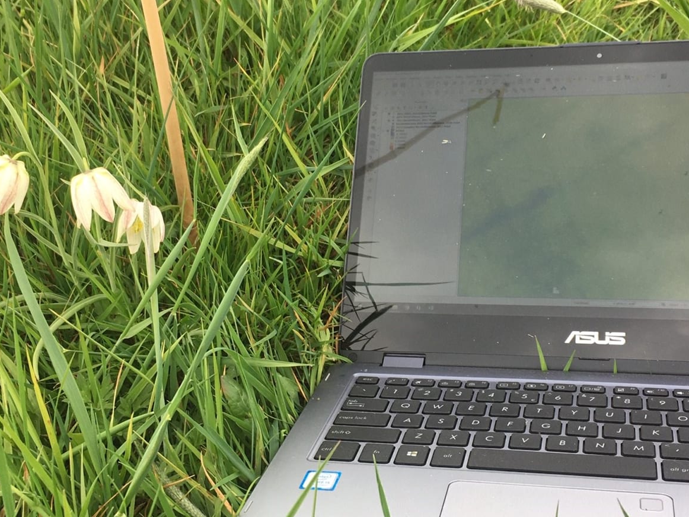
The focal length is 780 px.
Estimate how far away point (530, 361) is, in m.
0.47
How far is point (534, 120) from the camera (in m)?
0.50
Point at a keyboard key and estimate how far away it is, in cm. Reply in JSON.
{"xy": [564, 465], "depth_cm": 38.6}
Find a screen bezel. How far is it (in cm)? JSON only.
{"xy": [638, 320], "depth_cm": 46.4}
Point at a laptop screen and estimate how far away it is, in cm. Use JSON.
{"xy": [621, 202], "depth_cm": 48.0}
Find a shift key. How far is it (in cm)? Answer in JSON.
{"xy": [362, 434], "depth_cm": 41.8}
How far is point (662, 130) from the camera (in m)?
0.49
